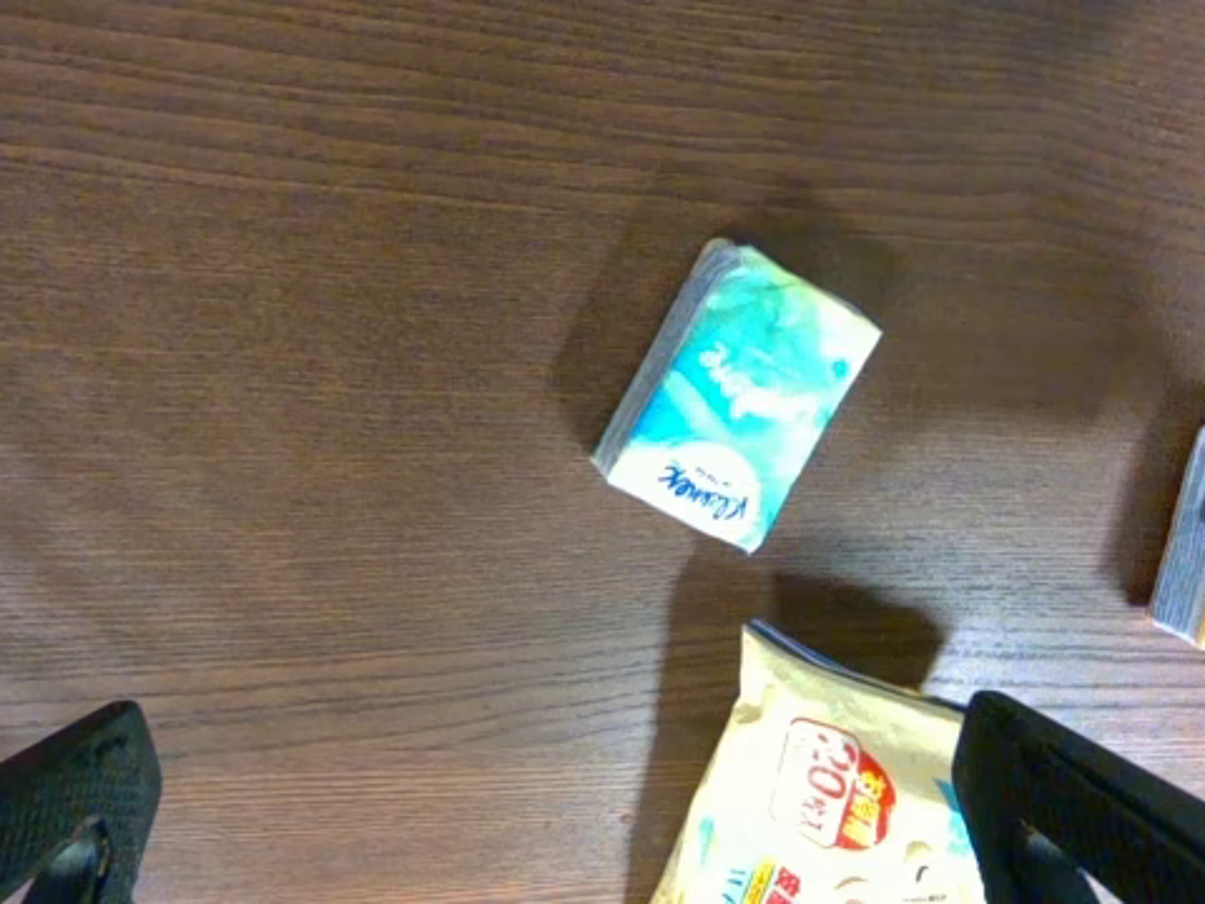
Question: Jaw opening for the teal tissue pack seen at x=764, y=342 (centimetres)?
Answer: 5.4 centimetres

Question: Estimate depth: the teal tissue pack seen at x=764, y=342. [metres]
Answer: 0.222 metres

